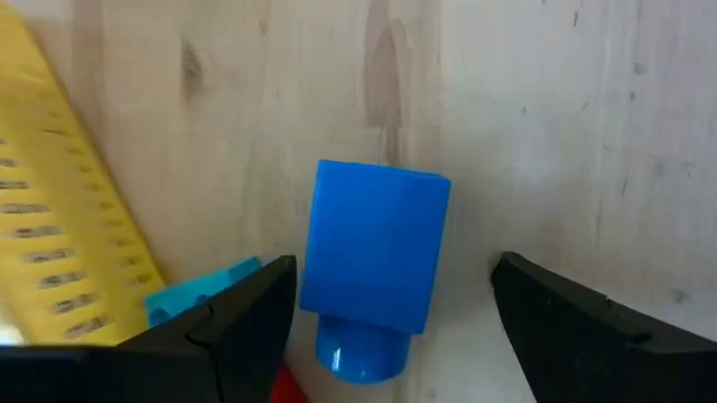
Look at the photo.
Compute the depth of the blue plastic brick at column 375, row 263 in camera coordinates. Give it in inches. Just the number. 3
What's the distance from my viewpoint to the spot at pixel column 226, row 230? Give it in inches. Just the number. 5
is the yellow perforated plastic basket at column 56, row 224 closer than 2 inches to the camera No
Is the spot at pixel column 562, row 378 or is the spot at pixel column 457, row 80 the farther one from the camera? spot at pixel column 457, row 80
